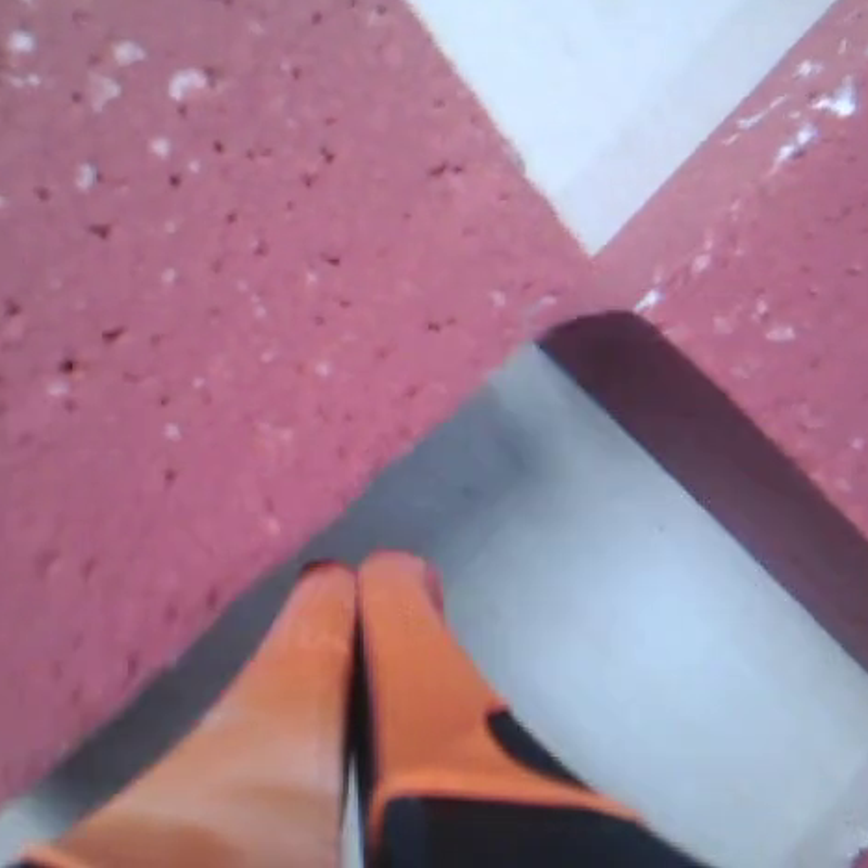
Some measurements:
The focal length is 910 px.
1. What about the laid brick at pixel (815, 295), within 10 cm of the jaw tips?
Yes.
